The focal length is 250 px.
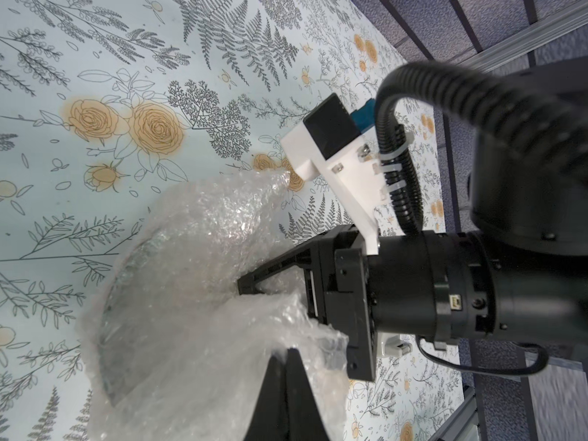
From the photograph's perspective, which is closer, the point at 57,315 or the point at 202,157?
the point at 57,315

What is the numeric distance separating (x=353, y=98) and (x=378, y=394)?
1.361ft

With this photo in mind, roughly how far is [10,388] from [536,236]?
26.1 cm

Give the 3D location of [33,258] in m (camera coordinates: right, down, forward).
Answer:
(-0.154, 0.021, 0.139)

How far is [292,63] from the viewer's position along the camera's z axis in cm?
31.5

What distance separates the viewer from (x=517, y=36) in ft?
1.876

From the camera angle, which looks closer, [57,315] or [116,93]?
[57,315]

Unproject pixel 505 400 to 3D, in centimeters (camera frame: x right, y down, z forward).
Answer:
(45.8, 36.5, 56.3)

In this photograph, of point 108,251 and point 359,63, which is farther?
point 359,63

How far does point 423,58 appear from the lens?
2.054ft

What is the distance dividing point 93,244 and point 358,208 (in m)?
0.172

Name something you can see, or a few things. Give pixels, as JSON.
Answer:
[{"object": "bowl", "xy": [118, 336]}, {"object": "crinkly clear mound", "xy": [200, 236]}]

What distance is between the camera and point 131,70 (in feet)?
0.612

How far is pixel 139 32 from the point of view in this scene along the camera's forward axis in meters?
0.194

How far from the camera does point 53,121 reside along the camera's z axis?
15.2 centimetres

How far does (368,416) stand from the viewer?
13.12 inches

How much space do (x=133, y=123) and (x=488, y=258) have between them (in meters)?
0.242

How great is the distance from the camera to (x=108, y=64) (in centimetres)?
17.6
